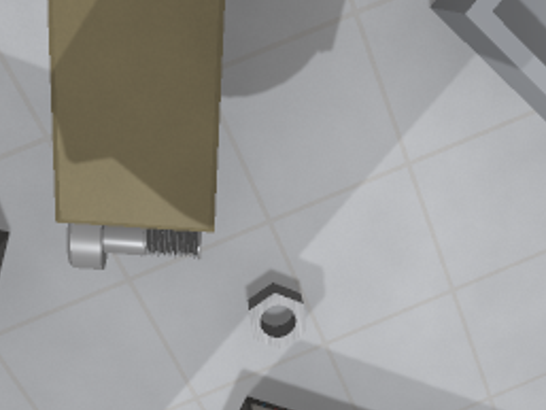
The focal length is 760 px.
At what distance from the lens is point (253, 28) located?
0.833 ft

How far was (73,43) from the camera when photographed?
200mm

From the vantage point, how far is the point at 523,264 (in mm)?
282

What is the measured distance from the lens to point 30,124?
258 mm

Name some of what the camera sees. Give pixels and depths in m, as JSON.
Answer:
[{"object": "nut", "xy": [277, 332], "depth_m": 0.277}, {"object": "block", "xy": [134, 52], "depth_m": 0.201}, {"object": "bolt", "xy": [126, 241], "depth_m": 0.252}]

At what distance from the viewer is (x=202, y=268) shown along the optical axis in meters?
0.275

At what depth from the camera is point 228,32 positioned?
0.833 feet

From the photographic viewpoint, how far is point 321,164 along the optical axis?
267 mm
